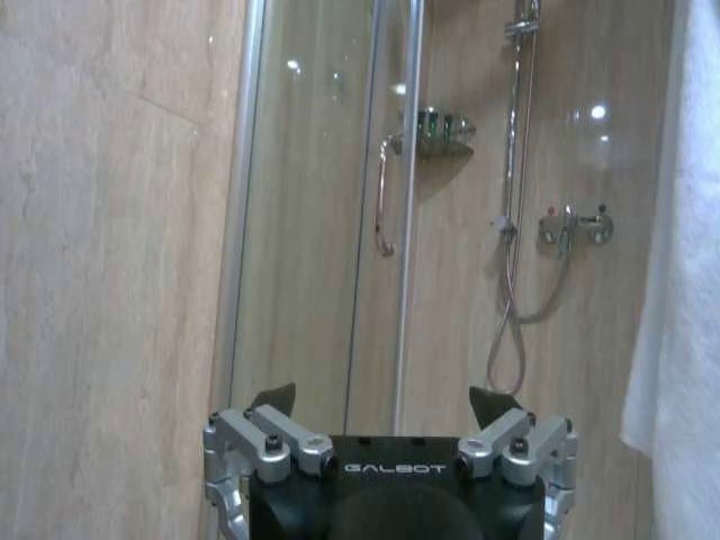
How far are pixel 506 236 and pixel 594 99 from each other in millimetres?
413

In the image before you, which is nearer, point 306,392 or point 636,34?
point 306,392

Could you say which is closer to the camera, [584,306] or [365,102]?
[365,102]

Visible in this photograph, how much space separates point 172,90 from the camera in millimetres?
748

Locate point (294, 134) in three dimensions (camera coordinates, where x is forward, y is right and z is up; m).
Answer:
(0.786, -0.154, 0.225)

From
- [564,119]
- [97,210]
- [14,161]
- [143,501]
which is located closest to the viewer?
[14,161]

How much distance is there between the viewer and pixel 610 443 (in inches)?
41.52

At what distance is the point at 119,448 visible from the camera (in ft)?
2.314

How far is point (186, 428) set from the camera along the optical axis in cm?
80.2

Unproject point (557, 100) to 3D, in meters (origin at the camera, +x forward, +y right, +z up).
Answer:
(1.231, 0.643, 0.438)

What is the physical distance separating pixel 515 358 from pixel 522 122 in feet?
2.014

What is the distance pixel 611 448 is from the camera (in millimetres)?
1052

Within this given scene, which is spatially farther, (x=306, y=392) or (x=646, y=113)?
(x=646, y=113)

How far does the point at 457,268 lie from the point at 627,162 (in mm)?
578

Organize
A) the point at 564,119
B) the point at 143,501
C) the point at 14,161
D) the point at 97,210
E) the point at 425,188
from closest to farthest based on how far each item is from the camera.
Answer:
the point at 14,161
the point at 97,210
the point at 143,501
the point at 564,119
the point at 425,188

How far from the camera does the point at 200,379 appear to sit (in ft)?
2.696

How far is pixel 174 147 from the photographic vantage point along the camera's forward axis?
756 mm

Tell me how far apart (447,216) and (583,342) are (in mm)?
574

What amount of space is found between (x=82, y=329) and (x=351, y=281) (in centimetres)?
48.4

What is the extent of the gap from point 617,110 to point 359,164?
0.941 meters

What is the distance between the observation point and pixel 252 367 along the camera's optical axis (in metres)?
0.789

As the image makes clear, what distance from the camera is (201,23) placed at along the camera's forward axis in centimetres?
78.7

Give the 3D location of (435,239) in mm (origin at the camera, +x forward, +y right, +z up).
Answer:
(1462, 278, 105)
